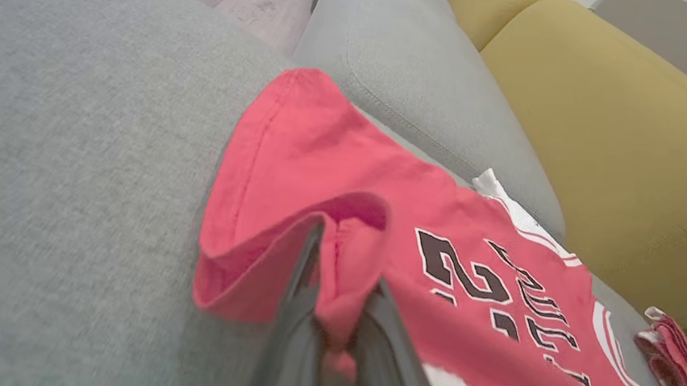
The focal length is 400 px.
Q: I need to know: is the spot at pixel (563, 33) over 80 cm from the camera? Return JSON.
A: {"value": true}
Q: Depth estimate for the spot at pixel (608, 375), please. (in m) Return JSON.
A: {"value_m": 0.316}
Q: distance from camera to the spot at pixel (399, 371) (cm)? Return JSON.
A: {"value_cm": 6.3}
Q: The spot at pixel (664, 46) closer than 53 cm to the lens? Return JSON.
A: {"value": false}
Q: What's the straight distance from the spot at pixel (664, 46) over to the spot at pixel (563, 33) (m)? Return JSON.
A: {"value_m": 0.363}
